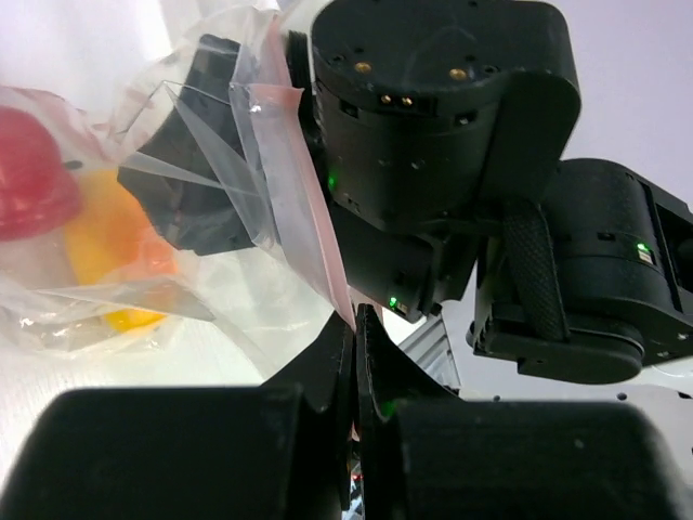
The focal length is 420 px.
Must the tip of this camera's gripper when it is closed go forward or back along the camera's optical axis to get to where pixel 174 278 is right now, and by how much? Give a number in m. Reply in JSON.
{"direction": "forward", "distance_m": 0.176}

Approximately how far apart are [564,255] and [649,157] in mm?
514

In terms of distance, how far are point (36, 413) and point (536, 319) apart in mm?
308

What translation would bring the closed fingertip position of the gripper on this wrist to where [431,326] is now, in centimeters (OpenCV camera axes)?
(13.7, 9.5, 58.5)

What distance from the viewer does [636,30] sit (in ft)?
1.698

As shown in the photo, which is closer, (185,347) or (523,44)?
(523,44)

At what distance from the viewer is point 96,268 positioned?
29.0 cm

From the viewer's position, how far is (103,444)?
32mm

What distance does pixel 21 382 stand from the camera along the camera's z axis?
10.51 inches

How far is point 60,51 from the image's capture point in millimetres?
319

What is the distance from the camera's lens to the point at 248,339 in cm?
37.9

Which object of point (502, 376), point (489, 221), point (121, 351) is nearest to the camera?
point (489, 221)

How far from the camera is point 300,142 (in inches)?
5.54

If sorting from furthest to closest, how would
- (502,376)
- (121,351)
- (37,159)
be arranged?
(502,376)
(121,351)
(37,159)

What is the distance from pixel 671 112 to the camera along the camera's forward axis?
513 mm

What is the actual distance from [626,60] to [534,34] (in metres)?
0.551

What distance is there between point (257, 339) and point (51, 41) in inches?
11.11

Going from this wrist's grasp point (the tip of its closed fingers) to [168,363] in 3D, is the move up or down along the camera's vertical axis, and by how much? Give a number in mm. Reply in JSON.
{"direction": "down", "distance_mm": 63}

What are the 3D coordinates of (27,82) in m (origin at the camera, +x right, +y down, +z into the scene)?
(-0.231, -0.126, 0.297)

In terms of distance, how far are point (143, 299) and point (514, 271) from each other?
263 millimetres

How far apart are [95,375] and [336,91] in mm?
284

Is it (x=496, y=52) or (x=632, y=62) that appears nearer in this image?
(x=496, y=52)

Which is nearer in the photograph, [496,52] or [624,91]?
[496,52]

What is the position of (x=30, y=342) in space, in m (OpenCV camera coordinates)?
(-0.207, 0.053, 0.270)

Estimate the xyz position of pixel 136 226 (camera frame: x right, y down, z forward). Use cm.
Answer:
(-15.8, -2.5, 30.8)

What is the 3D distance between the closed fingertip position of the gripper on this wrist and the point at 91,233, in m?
0.232

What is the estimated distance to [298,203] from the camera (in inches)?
5.78
